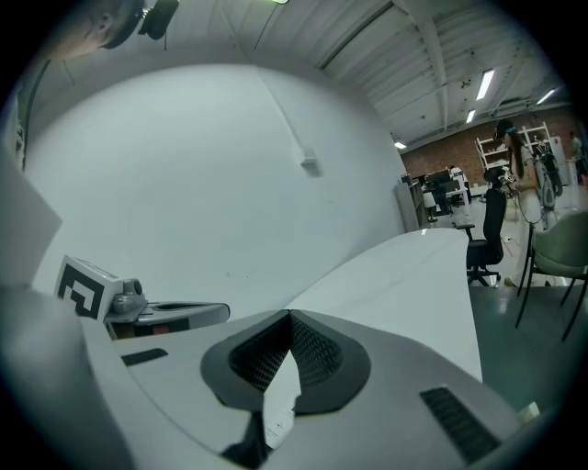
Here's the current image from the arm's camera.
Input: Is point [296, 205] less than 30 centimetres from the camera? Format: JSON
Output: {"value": false}
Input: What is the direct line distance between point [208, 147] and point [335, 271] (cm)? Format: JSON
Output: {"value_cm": 75.7}
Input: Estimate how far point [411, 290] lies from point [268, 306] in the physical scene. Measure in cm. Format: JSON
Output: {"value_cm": 47.9}
